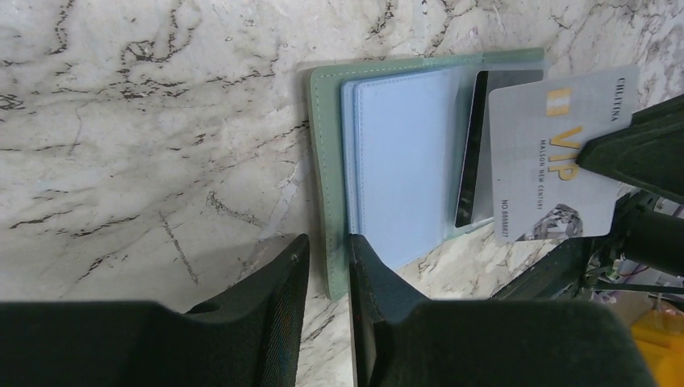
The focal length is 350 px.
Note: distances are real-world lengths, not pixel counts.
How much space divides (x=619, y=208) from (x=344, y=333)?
378mm

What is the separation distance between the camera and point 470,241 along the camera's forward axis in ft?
0.757

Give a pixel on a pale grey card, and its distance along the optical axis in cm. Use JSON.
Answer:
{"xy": [556, 153], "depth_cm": 15.8}

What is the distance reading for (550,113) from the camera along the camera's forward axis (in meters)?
0.151

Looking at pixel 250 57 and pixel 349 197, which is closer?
pixel 250 57

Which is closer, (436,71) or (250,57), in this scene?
(250,57)

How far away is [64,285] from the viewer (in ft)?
0.342

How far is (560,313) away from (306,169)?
0.116 metres

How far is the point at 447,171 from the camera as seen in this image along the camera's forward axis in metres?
0.177

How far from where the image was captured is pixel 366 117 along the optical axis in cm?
13.7

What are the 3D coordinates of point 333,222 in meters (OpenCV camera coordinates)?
(-0.005, 0.010, 0.147)

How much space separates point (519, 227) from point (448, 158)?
0.170 ft

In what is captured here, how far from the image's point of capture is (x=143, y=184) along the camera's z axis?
0.108 m

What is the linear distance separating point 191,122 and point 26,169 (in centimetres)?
4.4

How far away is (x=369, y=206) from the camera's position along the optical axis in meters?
0.153

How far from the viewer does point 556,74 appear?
22.9cm

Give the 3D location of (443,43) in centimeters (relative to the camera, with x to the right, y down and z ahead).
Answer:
(4.6, -7.2, 16.2)

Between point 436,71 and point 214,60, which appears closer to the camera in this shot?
point 214,60

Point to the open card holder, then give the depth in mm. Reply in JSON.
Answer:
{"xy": [327, 161], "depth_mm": 136}
